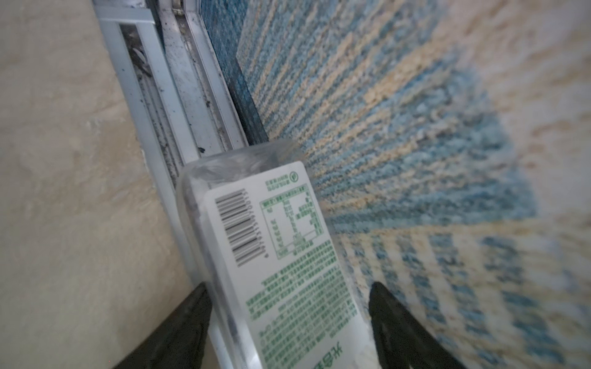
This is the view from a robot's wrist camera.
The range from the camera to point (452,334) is 6.9 centimetres.
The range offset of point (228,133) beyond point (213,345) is 6.0 centimetres.
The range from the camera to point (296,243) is 9.6 centimetres.
